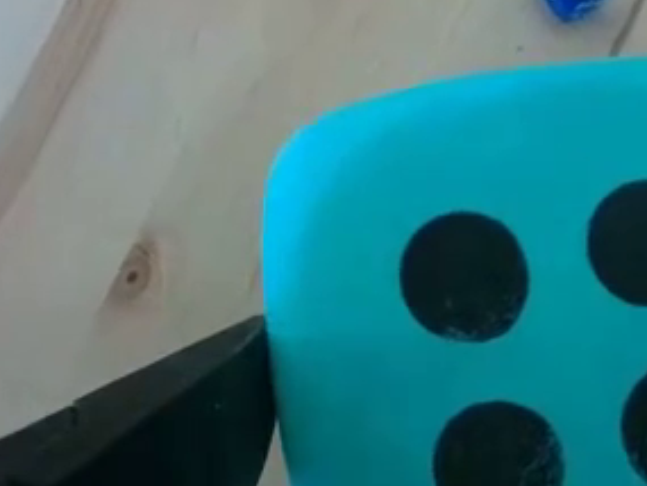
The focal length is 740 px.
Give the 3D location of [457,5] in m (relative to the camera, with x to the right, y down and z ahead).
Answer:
(0.031, -0.055, 0.167)

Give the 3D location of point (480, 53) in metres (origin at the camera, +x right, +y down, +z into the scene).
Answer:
(0.036, -0.044, 0.165)

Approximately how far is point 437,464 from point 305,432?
1.9 centimetres

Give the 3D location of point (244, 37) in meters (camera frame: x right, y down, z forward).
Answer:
(-0.018, -0.048, 0.178)

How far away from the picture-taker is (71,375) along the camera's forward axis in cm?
18.5

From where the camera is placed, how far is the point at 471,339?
10.3 cm

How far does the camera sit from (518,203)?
102mm

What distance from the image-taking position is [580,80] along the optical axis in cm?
10.2

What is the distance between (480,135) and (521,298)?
2.4cm

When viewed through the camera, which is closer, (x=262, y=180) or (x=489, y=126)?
(x=489, y=126)

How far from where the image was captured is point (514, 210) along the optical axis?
10.3 cm

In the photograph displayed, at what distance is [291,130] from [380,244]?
7.6cm

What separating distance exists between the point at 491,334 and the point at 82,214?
4.56 inches

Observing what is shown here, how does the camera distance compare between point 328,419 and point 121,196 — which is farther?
point 121,196

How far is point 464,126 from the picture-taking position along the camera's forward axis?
0.344 feet

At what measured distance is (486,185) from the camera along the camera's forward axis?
4.08 inches

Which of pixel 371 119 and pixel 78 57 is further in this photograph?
pixel 78 57

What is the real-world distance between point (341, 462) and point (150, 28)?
0.12 metres

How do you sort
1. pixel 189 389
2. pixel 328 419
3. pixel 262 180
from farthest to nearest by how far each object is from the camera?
1. pixel 262 180
2. pixel 328 419
3. pixel 189 389

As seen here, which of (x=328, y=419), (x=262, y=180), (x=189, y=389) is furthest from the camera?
(x=262, y=180)

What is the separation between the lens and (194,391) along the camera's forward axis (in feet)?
0.28

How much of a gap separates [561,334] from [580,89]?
3.6cm

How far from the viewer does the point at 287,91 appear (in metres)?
0.18
